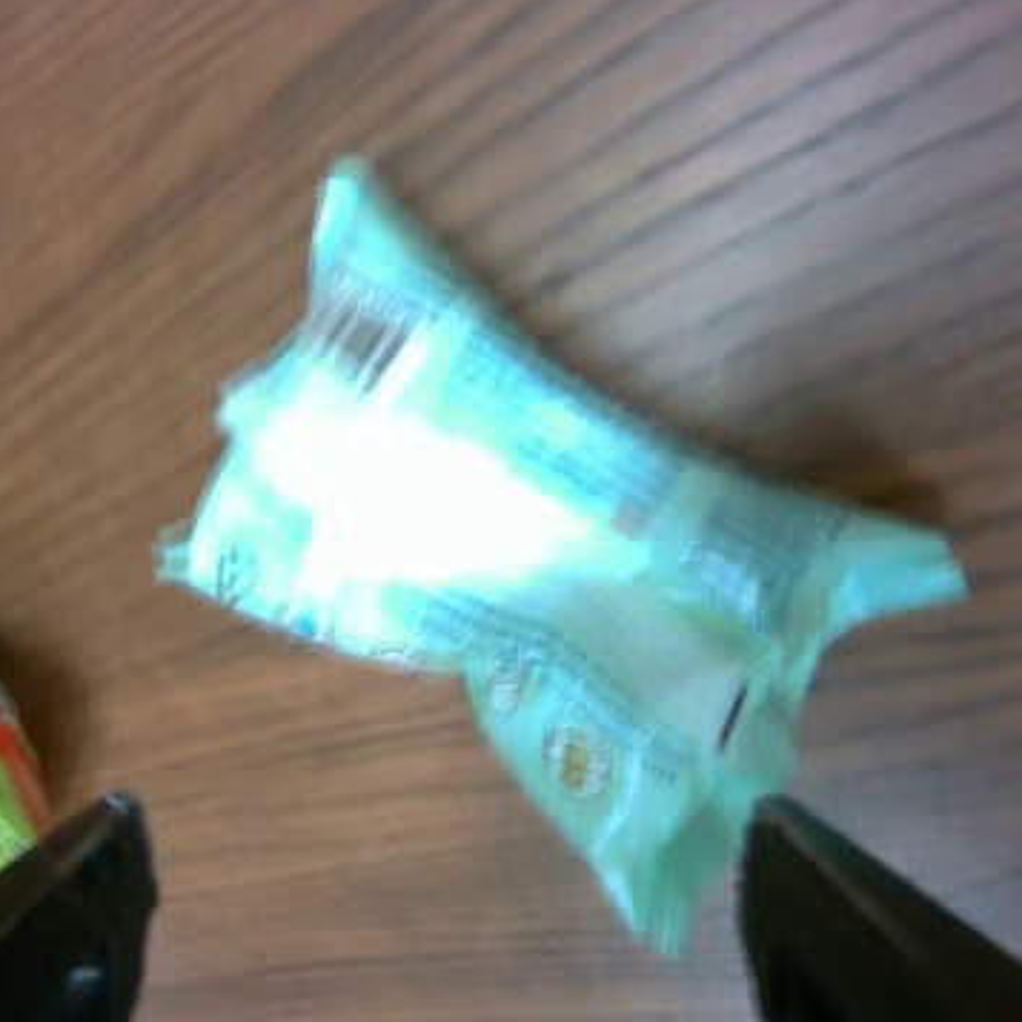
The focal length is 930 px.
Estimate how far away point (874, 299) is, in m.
0.16
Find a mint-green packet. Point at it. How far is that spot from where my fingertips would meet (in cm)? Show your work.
Where the fingertips would meet: at (438, 843), depth ~ 9.5 cm
Mint-green packet: at (459, 522), depth ~ 15.0 cm
Forward = object depth - fingertip depth = 15.0 - 9.5 = 5.5 cm
Right of the fingertips ~ 0.3 cm
Down from the fingertips ~ -3.2 cm
Straight-line distance = sqrt(forward**2 + right**2 + down**2) = sqrt(5.5**2 + 0.3**2 + (-3.2)**2) = 6.4 cm
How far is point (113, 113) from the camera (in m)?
0.20
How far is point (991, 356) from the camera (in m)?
0.15
